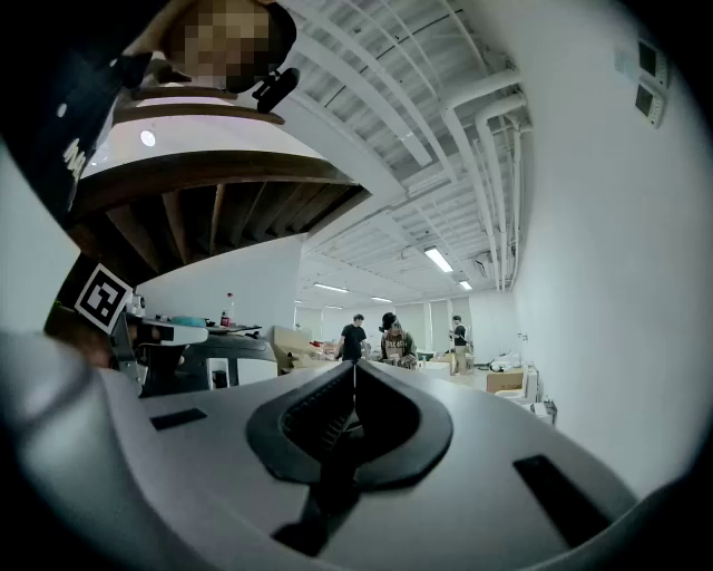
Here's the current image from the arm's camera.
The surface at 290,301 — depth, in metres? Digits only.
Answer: 2.13
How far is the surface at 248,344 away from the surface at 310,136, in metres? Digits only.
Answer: 1.31
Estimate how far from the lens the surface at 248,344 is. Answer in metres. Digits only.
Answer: 0.64
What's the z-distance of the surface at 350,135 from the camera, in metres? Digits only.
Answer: 0.95
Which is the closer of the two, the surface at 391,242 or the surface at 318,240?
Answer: surface at 318,240
